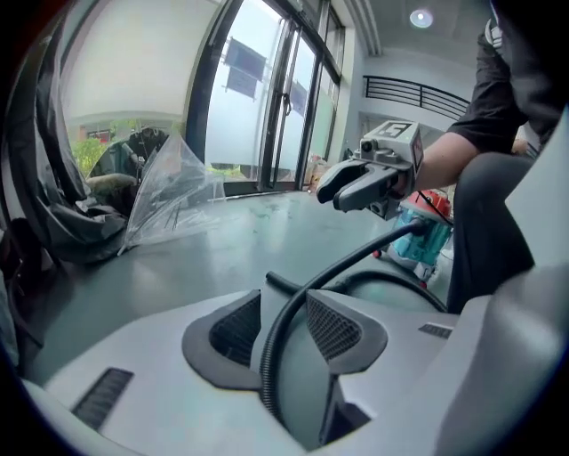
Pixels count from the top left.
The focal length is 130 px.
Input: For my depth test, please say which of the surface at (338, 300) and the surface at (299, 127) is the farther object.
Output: The surface at (299, 127).
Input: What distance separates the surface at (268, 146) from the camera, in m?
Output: 1.33m.
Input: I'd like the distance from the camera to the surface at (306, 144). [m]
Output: 1.87m.
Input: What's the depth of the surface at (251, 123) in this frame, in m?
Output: 1.10m.
